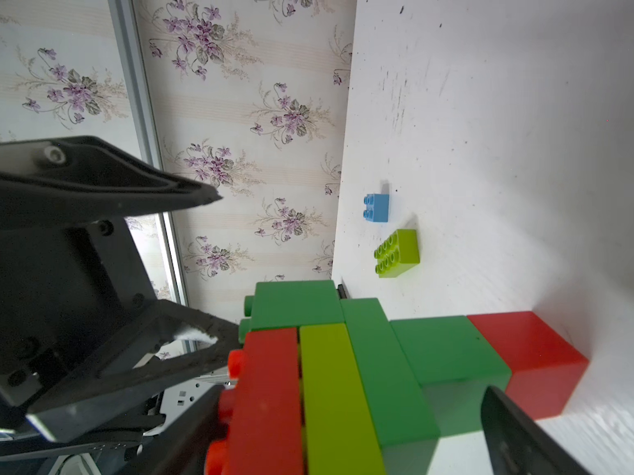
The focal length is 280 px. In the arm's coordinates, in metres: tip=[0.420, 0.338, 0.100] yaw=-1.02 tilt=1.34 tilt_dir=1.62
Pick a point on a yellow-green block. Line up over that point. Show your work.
Yellow-green block: pixel (329, 383)
Spot straight below the gripper: (522, 379)
Offset right in the picture ≈ 0.009 m (measured parallel to the ground, though from here the point appears left of the landing spot)
Offset up in the picture ≈ 0.011 m
Picture right, in the arm's axes = (cos(yaw), sin(yaw)) = (cos(-1.02), sin(-1.02)) = (0.523, -0.852)
Picture up, in the arm's axes = (-sin(yaw), cos(yaw)) = (0.852, 0.523)
Move = offset right · picture right + offset up · picture up = 0.009 · (0.523, -0.852) + 0.011 · (0.852, 0.523) = (0.014, -0.002) m
New position = tip + move = (0.420, 0.338) + (0.014, -0.002) = (0.434, 0.336) m
Length of the move = √(0.014² + (-0.002)²) = 0.014 m
Lined up before the move (within 0.02 m)? 0.014 < 0.02, so yes
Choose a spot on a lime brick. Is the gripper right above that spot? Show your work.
Lime brick: pixel (399, 253)
Spot straight below the gripper: (522, 379)
Offset right in the picture ≈ -0.136 m
Offset up in the picture ≈ 0.048 m
Picture right, in the arm's axes = (cos(yaw), sin(yaw)) = (cos(-1.02), sin(-1.02)) = (0.523, -0.852)
Picture up, in the arm's axes = (-sin(yaw), cos(yaw)) = (0.852, 0.523)
Move = offset right · picture right + offset up · picture up = -0.136 · (0.523, -0.852) + 0.048 · (0.852, 0.523) = (-0.030, 0.141) m
New position = tip + move = (0.420, 0.338) + (-0.030, 0.141) = (0.390, 0.479) m
Length of the move = √((-0.030)² + 0.141²) = 0.144 m
Lined up (within 0.02 m)? 0.144 ≥ 0.02, so no
